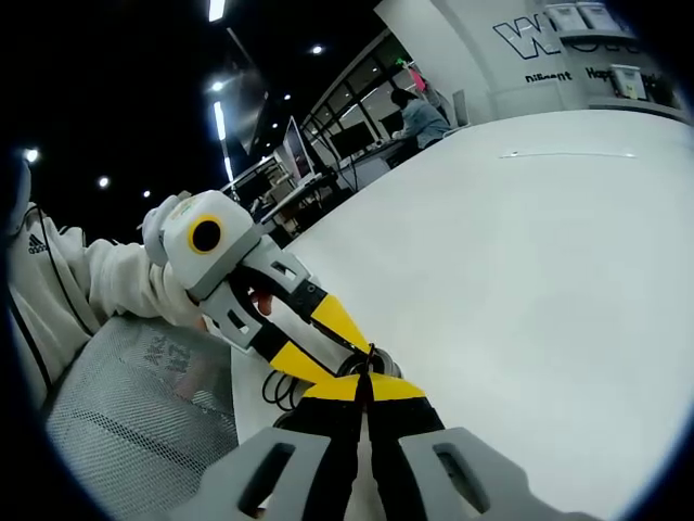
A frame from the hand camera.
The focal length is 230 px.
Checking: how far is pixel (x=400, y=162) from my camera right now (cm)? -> 204.5
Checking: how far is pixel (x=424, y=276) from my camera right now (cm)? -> 20.7
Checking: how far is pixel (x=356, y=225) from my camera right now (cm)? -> 44.4
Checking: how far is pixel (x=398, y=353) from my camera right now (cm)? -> 15.3
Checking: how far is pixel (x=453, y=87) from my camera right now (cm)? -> 156.1
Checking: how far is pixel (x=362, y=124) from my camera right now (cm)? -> 252.7
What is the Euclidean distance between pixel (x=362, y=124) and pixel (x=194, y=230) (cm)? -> 299.9
